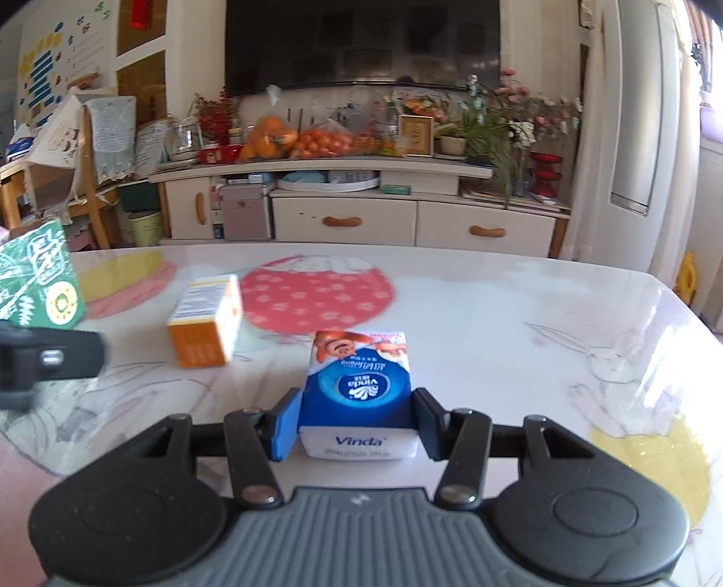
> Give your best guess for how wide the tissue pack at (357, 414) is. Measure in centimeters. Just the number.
4.0
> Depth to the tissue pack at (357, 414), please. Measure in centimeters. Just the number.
11.8
